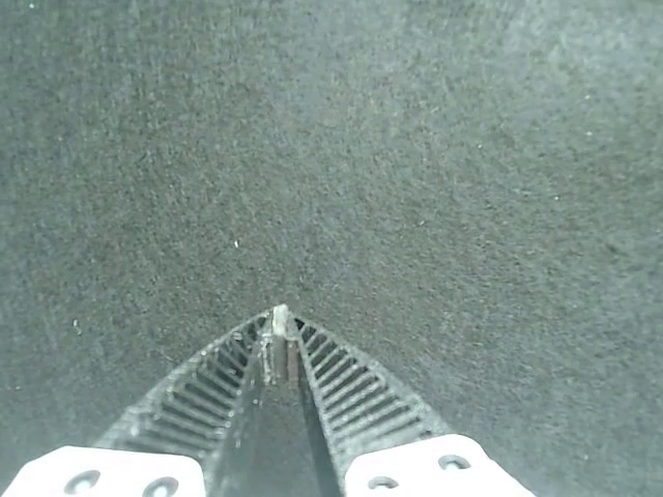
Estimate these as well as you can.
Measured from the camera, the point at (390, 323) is 133 millimetres away.
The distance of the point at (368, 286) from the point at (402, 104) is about 53 millimetres.
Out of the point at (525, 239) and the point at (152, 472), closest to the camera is the point at (152, 472).
